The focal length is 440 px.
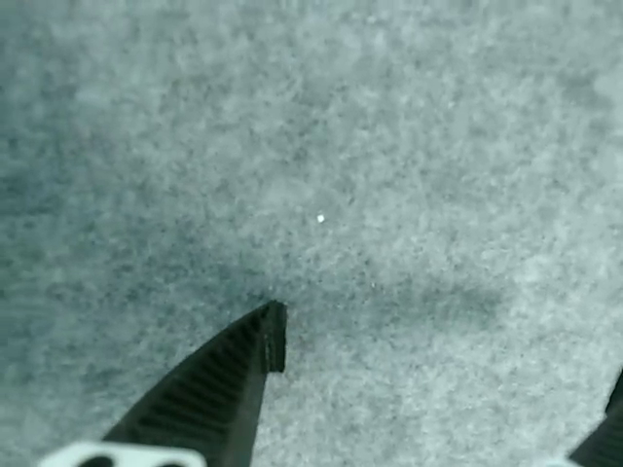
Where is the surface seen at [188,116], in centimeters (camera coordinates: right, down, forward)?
(-3.4, -3.0, 11.3)

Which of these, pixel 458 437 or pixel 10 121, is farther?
pixel 458 437

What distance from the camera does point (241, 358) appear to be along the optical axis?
99 mm

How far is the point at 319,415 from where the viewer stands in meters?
0.126

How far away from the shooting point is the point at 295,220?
0.119 meters

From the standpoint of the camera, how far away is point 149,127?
0.113 metres

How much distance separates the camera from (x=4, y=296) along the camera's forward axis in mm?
114

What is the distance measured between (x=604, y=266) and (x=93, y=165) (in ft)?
0.478

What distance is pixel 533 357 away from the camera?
0.431 feet

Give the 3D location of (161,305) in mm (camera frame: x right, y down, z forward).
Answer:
(-43, 19, 119)

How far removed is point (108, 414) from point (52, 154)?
71mm

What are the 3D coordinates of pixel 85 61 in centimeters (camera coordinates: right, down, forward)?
(-5.9, -4.3, 10.9)

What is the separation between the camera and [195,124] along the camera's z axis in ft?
0.373

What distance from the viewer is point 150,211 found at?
11.5 centimetres

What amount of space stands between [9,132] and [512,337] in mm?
147

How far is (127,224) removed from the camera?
0.115m

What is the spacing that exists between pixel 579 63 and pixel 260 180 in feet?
0.312

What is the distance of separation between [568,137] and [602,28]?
0.032m

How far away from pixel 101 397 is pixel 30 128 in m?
0.072
